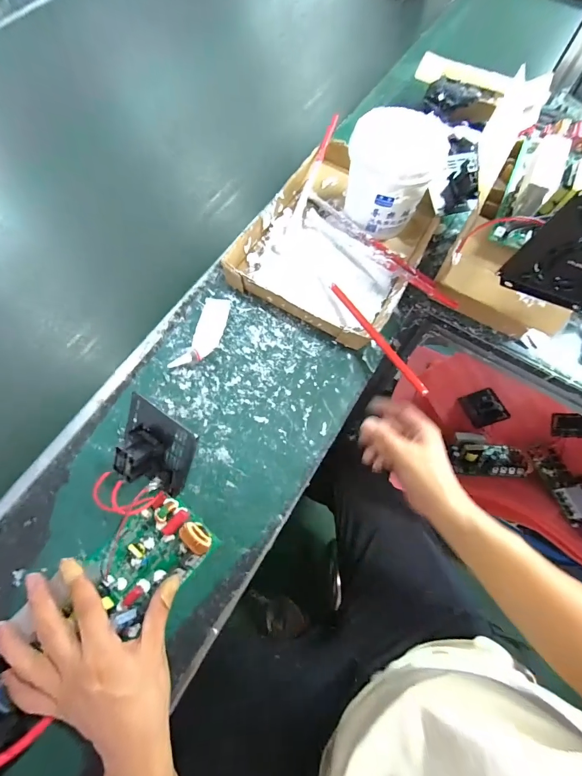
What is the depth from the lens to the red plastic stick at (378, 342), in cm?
42.2
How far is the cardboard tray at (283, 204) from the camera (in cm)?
50.8
